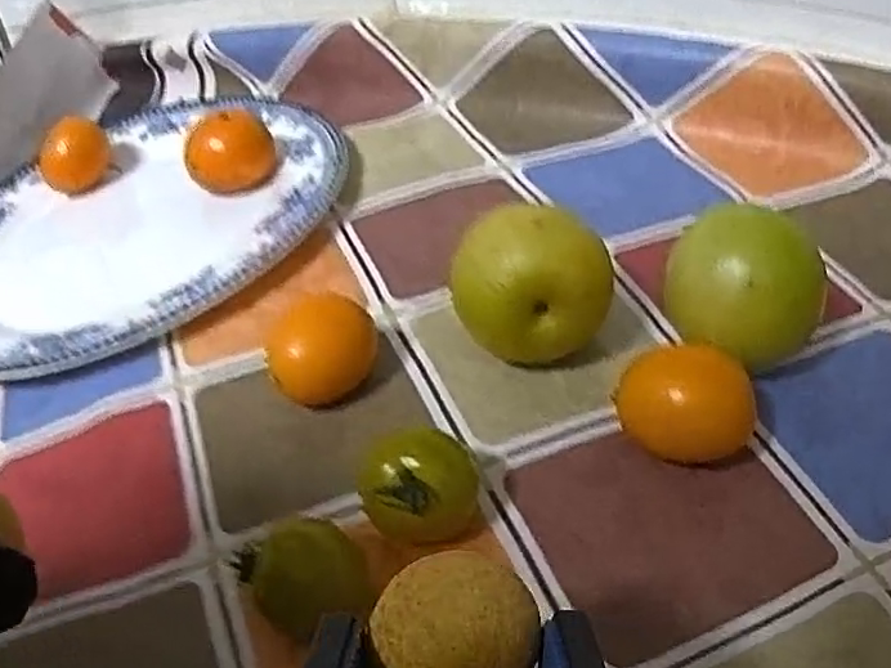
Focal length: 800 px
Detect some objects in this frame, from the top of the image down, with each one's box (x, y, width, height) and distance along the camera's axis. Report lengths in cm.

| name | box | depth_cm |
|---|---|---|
| orange tomato | [184, 109, 94, 85] | 32.6 |
| orange tomato | [37, 116, 74, 80] | 35.3 |
| green apple | [449, 203, 165, 163] | 21.8 |
| green apple | [664, 203, 163, 169] | 20.7 |
| orange tomato | [265, 293, 114, 114] | 23.0 |
| orange tomato | [614, 344, 143, 121] | 19.7 |
| green tomato | [358, 427, 122, 117] | 18.9 |
| green tomato | [234, 519, 139, 126] | 17.7 |

